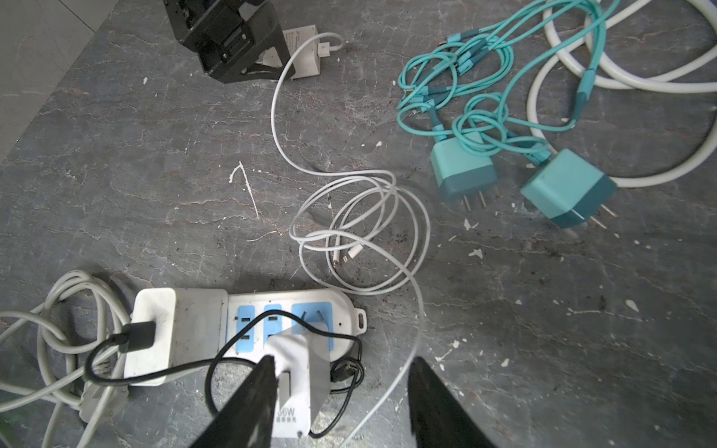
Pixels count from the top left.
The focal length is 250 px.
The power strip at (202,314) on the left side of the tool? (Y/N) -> Y
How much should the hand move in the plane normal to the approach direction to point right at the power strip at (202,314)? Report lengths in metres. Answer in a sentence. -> To center the power strip at (202,314) on the tool axis, the gripper moves 0.102 m to the left and 0.051 m down.
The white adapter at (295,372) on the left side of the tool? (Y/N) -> Y
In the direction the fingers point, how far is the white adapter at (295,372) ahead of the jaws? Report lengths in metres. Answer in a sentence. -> Along where the gripper points, the separation between its tips and the white adapter at (295,372) is 0.032 m.
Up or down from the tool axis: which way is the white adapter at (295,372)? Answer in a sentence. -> For pointing at the white adapter at (295,372), the required vertical shift in the end effector's frame is down.
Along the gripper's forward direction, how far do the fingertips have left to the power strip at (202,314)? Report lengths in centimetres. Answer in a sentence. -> To be level with the power strip at (202,314), the gripper must still advance 7.6 cm.
